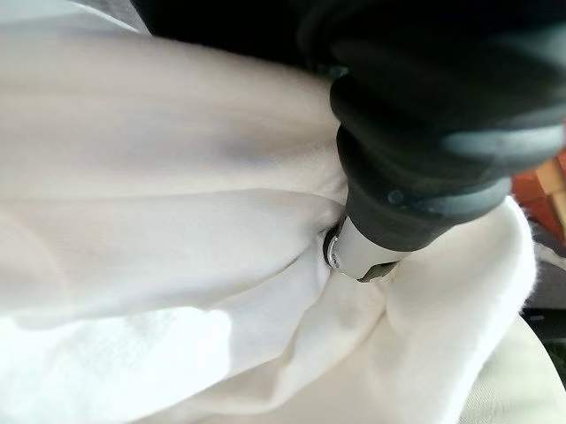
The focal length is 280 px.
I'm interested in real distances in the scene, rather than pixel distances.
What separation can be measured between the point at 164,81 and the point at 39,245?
0.07 m

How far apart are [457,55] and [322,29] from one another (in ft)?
0.07

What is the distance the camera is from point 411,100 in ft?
0.16

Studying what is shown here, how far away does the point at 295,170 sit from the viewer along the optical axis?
72 mm

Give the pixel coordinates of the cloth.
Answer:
(176,264)

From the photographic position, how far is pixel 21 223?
9.9 cm

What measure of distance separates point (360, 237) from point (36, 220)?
0.369 ft

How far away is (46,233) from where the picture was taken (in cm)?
9.8

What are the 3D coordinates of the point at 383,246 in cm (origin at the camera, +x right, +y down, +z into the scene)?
(2.4, 0.5, 7.4)

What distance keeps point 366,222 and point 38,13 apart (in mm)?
112

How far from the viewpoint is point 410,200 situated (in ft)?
0.21

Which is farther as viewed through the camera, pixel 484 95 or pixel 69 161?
pixel 69 161

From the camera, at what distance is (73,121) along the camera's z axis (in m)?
0.09

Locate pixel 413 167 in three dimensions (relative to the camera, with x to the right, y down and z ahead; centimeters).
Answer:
(2.4, -1.2, 5.6)

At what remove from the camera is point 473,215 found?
0.218ft

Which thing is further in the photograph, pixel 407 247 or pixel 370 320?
pixel 370 320

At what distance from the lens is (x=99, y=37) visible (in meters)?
0.08

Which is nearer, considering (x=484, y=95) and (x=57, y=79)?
(x=484, y=95)
